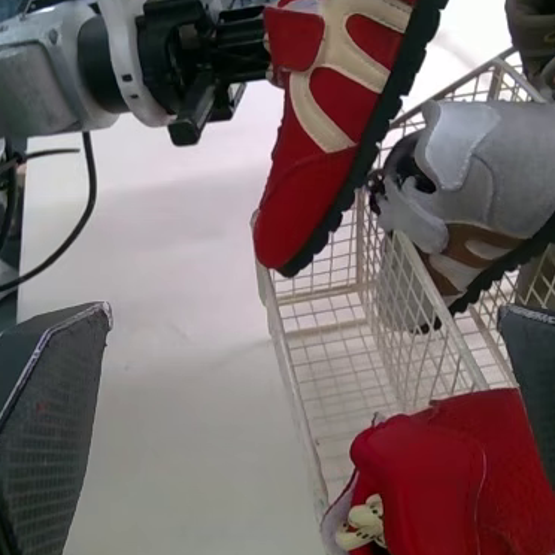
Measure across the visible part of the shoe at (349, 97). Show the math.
Real span ≈ 5.2 cm
Edge pixels: (273, 62), (392, 117)
Span in the image = √((392 - 273)² + (117 - 62)²) = 131 px
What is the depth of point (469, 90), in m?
0.291
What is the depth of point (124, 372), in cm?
40.0
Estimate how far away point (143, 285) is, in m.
0.453
